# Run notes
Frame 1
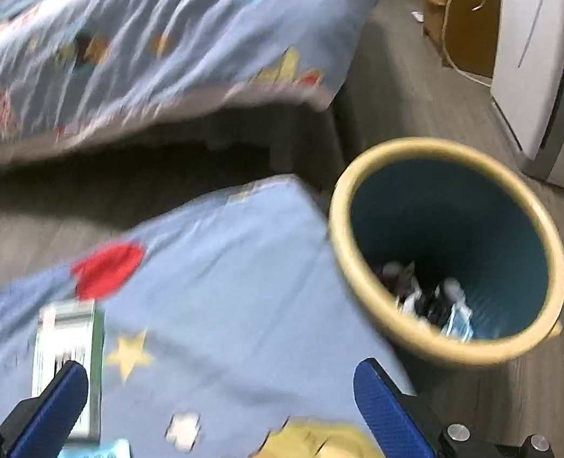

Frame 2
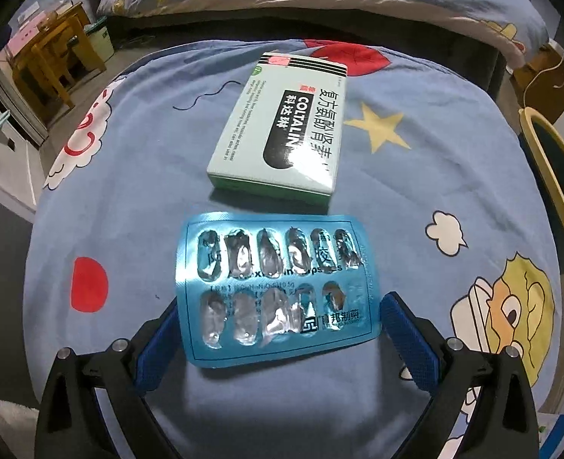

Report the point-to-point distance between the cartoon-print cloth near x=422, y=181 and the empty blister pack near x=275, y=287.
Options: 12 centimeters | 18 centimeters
12 centimeters
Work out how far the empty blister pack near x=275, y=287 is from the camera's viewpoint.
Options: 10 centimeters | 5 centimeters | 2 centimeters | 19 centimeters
10 centimeters
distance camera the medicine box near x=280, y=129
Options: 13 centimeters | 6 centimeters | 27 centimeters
13 centimeters
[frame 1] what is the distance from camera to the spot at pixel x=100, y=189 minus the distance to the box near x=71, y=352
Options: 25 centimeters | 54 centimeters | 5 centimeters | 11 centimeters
54 centimeters
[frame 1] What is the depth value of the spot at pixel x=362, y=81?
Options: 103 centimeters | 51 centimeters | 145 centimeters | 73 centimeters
103 centimeters
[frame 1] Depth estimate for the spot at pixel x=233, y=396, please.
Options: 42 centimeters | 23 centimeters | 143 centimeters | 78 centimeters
23 centimeters
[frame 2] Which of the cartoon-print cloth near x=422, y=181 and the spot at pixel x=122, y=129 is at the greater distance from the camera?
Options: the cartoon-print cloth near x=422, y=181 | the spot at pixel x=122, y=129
the spot at pixel x=122, y=129
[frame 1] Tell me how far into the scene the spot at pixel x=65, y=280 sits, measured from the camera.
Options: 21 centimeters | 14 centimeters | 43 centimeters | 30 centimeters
30 centimeters
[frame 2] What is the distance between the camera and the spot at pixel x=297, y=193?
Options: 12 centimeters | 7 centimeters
12 centimeters
